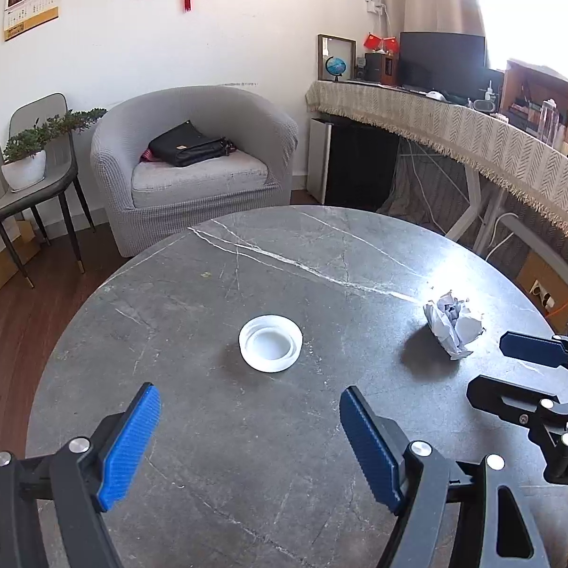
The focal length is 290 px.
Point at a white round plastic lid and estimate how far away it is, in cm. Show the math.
Location: (269, 338)
Endpoints: (239, 343), (302, 343)
Size in pixels = 302 - 239 = 63 px
True size ≈ 4.1 cm
Distance from the camera = focal length × true size / size in pixels = 290 × 4.1 / 63 = 18.9 cm
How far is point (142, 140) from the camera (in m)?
1.052
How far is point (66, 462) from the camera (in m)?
0.061
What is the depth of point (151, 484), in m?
0.129
